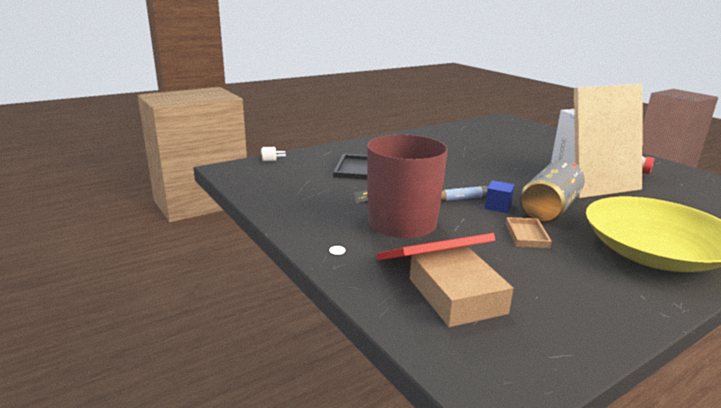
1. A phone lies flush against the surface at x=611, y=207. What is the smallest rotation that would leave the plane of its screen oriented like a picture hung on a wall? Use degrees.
36
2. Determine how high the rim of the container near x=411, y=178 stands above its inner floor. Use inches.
4.5
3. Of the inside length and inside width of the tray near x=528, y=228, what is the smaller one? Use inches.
1.6
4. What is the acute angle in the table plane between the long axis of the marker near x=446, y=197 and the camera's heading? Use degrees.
73
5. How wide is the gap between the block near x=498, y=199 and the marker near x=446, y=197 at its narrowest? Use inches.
0.3
